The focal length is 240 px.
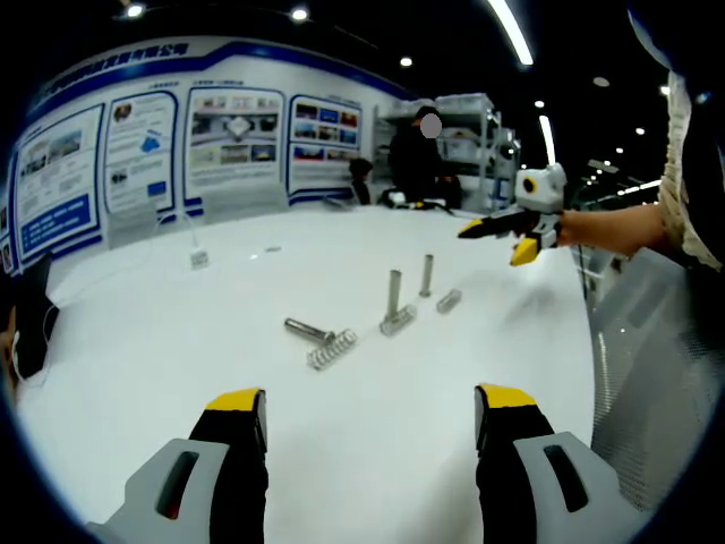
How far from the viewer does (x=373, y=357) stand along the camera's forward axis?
0.21 metres

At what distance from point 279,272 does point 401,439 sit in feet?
1.07

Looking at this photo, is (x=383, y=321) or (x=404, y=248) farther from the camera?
(x=404, y=248)

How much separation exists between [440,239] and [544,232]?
420 mm

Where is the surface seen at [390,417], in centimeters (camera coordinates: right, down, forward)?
(1.7, 9.8, 14.8)

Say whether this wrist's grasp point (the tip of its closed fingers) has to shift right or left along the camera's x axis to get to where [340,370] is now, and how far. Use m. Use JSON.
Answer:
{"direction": "left", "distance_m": 0.025}

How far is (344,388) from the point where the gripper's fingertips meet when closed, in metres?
0.07

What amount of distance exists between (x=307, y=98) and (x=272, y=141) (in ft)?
1.99

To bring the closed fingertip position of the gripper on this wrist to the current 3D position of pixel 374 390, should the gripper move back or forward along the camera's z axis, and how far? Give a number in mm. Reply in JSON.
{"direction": "forward", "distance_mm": 56}

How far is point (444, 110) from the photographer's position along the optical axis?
6.730 ft

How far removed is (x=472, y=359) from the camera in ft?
0.67

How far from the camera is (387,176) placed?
9.684ft

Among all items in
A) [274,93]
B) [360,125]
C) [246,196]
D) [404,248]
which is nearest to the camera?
[404,248]

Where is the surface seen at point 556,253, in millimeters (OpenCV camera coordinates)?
(672, -85, 649)

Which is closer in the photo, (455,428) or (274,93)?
(455,428)

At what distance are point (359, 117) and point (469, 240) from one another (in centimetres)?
247.8

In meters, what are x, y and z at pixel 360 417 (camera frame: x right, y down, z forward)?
(-0.003, 0.097, 0.147)

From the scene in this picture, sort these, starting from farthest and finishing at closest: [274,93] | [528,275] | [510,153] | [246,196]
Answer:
[510,153] → [274,93] → [246,196] → [528,275]

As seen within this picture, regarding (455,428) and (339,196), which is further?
(339,196)

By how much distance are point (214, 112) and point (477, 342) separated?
7.423 ft

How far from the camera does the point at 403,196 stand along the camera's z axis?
1.38 metres

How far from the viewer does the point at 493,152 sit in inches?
84.61

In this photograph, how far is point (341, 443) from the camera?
0.413 ft

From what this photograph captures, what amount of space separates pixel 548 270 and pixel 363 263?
1.494 ft

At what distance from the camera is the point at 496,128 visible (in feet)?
6.80

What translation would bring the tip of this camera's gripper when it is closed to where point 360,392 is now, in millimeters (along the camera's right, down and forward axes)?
(-7, 29, 54)

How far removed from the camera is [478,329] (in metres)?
0.25
